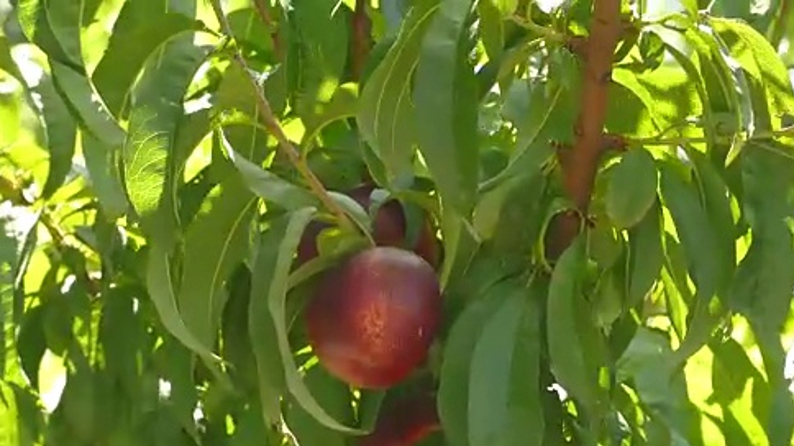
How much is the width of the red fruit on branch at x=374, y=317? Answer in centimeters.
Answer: 6.8 centimetres
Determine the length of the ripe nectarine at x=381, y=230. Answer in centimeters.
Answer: 6.3 centimetres
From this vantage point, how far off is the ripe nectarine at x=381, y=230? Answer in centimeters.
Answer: 117.6 centimetres
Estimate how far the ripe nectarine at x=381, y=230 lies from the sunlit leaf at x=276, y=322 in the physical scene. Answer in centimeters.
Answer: 12.9 centimetres
